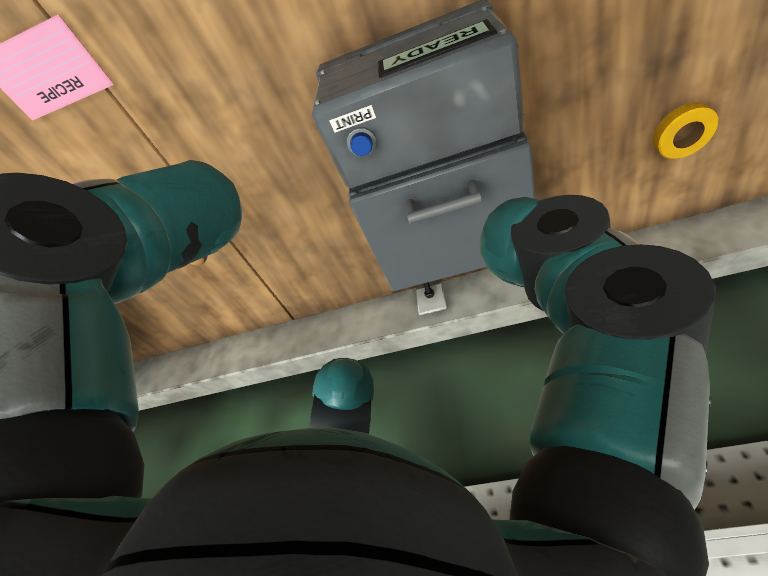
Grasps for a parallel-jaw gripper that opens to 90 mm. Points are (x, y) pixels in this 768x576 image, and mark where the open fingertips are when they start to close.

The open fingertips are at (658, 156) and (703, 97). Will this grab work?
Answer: Yes

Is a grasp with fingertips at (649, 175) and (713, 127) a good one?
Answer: No

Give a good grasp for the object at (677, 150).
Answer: [[651, 155], [714, 99]]

